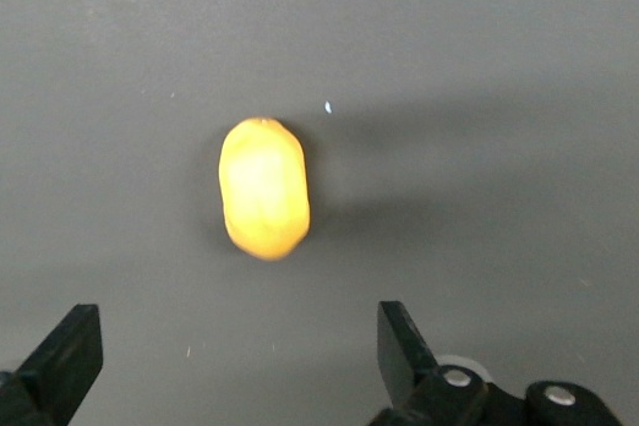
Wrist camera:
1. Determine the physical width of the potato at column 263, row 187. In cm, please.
I'd estimate 5.4 cm.
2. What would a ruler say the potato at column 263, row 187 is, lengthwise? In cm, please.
I'd put the potato at column 263, row 187 at 9.0 cm.
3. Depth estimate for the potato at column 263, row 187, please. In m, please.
It's about 0.282 m away.
